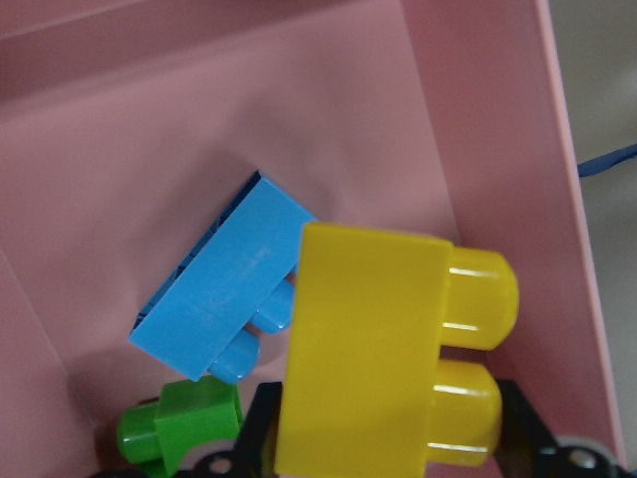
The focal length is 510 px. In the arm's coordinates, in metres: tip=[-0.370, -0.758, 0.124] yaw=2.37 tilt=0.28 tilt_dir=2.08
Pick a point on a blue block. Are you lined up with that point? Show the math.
Blue block: pixel (229, 286)
Going straight down, the gripper lands at: (391, 399)
Gap right in the image ≈ -0.045 m
Gap up in the image ≈ 0.013 m
Image right, in the arm's axes = (cos(yaw), sin(yaw)) = (cos(2.37), sin(2.37)) = (-0.717, 0.697)
Image up, in the arm's axes = (-sin(yaw), cos(yaw)) = (-0.697, -0.717)
Move = gap right * image right + gap up * image up = -0.045 * (-0.717, 0.697) + 0.013 * (-0.697, -0.717) = (0.023, -0.041) m
Goal = tip + move = (-0.370, -0.758) + (0.023, -0.041) = (-0.347, -0.799) m
Distance to move = sqrt(0.023^2 + (-0.041)^2) = 0.047 m
Lined up (within 0.02 m)? 0.047 >= 0.02, so no
